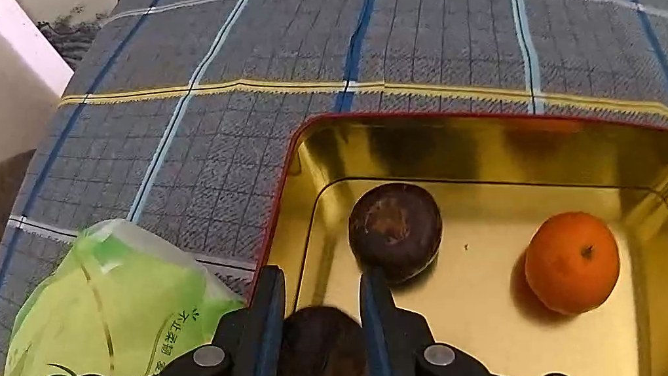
Would the claim 'the dark brown fruit at pixel (395, 223) sits to the left of the green packet at pixel (126, 302) from the camera's view' be a mistake?

yes

To move the green packet at pixel (126, 302) closer to the middle of the picture, which way would it have to go, left or right?

right

